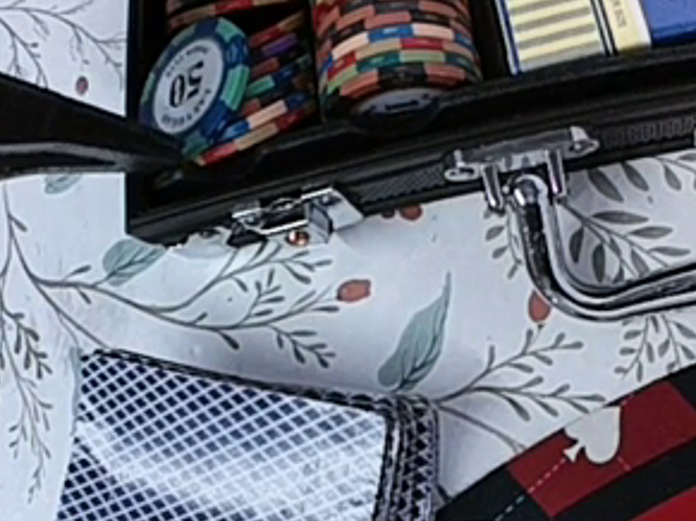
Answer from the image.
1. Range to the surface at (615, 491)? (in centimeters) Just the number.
17.5
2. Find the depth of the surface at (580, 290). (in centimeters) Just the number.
18.3
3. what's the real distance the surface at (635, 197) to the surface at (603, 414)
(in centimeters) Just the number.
5.5
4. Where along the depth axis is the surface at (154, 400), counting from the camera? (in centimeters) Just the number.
19.1
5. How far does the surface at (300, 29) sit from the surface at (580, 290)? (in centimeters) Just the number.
9.6
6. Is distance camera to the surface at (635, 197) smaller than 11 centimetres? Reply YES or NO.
NO.
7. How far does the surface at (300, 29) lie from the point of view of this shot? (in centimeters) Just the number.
20.6
